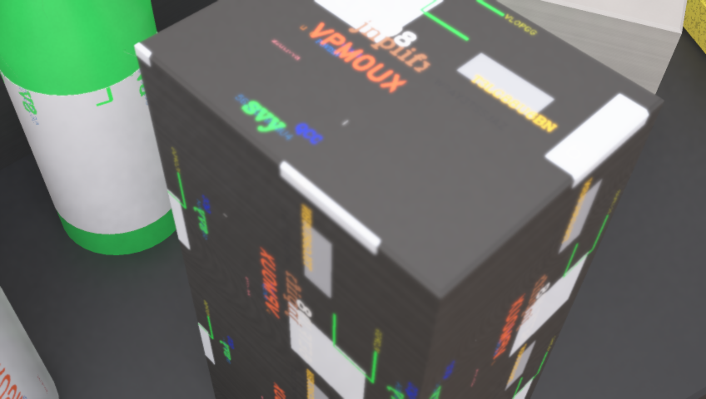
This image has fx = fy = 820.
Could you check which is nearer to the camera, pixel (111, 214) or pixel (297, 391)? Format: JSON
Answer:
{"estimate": "pixel (297, 391)"}
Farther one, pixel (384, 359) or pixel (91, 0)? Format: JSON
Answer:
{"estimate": "pixel (91, 0)"}
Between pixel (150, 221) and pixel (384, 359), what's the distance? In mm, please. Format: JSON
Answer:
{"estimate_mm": 194}
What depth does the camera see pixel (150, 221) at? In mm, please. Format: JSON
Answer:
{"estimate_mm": 336}
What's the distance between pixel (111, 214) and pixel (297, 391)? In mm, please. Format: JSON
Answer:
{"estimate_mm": 138}
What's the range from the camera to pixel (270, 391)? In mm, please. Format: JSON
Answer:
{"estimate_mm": 242}
